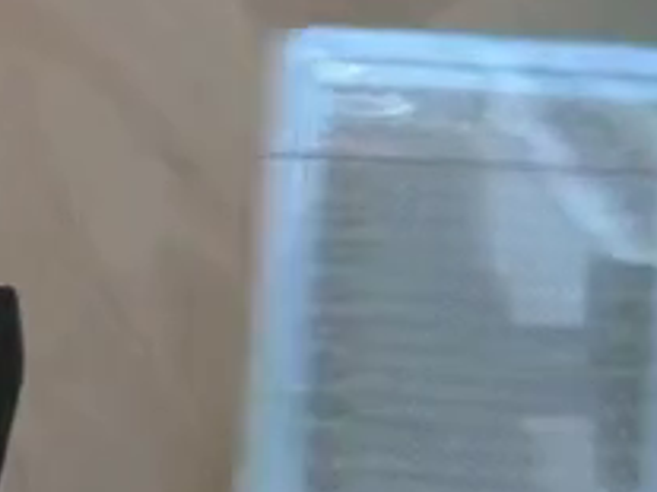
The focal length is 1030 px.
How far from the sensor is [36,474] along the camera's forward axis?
0.178m

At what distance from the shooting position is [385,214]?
172 millimetres

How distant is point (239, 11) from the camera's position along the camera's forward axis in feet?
0.570

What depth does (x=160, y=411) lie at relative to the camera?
0.578 feet

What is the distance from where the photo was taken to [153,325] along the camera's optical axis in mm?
176

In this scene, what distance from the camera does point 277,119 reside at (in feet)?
0.569

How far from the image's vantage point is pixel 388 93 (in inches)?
6.63

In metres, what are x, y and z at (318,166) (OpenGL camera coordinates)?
(-0.002, 0.014, -0.173)

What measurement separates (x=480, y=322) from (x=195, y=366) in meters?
0.048

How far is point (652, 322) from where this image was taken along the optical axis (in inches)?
6.69

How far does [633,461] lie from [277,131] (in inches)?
3.12

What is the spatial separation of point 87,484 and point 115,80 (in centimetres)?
6.9

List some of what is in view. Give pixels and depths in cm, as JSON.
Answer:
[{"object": "packet", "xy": [477, 334], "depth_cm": 17.2}]

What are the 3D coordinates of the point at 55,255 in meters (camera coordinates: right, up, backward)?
(-0.047, -0.001, -0.176)

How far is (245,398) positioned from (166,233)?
31 mm
